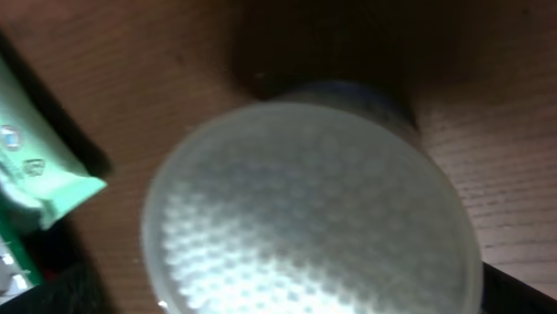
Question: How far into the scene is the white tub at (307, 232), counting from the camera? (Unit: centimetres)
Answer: Roughly 8 centimetres.

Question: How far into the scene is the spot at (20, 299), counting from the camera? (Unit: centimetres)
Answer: Roughly 7 centimetres.

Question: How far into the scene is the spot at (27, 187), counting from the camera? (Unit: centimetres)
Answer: Roughly 18 centimetres.

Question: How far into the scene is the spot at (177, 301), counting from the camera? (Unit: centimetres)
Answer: Roughly 9 centimetres.

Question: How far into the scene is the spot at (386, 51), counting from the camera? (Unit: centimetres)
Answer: Roughly 14 centimetres.

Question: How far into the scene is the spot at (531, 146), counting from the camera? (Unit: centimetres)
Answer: Roughly 14 centimetres.

